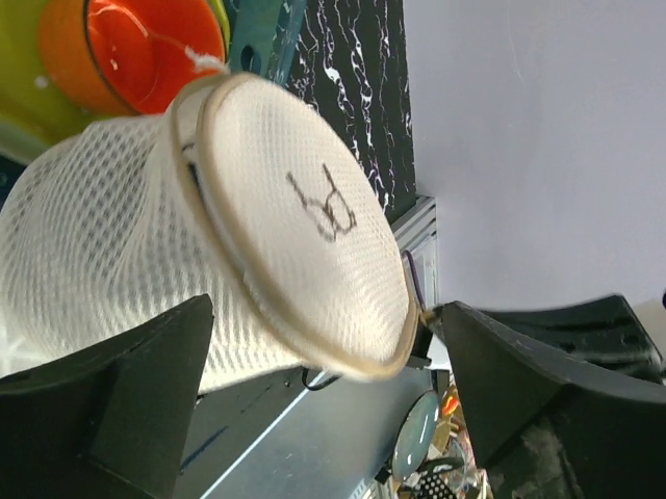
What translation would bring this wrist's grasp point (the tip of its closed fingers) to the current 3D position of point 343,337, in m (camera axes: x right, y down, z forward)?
(0.006, 0.014, 0.011)

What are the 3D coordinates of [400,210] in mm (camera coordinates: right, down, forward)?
(114, -74, 706)

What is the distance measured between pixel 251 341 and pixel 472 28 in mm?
612

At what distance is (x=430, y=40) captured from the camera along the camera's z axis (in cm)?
63.1

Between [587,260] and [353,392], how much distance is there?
0.45 meters

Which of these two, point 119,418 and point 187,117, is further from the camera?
point 187,117

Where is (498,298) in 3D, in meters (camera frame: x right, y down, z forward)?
(0.332, 0.092, 0.817)

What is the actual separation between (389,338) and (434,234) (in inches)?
25.54

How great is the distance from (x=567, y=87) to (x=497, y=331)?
0.58 meters

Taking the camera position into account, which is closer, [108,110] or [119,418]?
[119,418]

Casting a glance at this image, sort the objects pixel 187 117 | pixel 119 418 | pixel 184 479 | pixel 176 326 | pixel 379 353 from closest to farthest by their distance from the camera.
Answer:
pixel 119 418, pixel 176 326, pixel 187 117, pixel 379 353, pixel 184 479

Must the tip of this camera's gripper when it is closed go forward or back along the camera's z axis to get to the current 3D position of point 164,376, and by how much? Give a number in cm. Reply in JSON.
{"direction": "back", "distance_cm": 4.3}

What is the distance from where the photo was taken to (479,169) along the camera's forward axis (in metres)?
0.70

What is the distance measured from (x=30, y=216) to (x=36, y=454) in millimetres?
158

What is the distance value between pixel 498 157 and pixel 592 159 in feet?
0.44

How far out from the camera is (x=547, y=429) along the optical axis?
0.08m

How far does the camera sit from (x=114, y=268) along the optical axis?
0.534ft

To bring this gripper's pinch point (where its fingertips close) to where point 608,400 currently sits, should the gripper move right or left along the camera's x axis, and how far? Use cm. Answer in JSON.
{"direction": "right", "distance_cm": 4.4}

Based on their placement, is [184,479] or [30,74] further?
[184,479]

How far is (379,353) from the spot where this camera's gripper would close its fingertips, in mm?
46

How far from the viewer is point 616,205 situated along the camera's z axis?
23.49 inches

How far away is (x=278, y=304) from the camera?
0.485 ft

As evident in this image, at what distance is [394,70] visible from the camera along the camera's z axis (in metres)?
0.60

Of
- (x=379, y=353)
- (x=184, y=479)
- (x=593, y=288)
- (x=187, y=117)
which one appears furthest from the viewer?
(x=593, y=288)

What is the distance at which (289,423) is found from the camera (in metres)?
0.58

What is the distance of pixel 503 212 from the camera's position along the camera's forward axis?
0.71 m

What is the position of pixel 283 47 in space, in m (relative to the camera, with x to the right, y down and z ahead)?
(-0.042, -0.169, 0.331)
